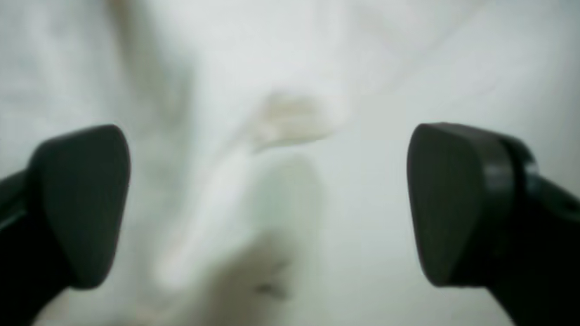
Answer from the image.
how far away is pixel (221, 102) from the camera in this shot
a. 0.02m
b. 0.04m
c. 0.18m
d. 0.09m
Answer: c
How far away does pixel (244, 109) sit from the point where this was shot?
a. 0.38m
b. 0.18m
Answer: b
How far off is pixel (456, 107) from whoever took this picture?
a. 0.19m
b. 0.39m
Answer: a
Depth estimate for pixel (319, 178), please.
a. 0.37m
b. 0.19m
Answer: b
What distance separates pixel (32, 113) from the camera?
a. 0.18m
b. 0.41m
c. 0.61m
d. 0.27m
Answer: a
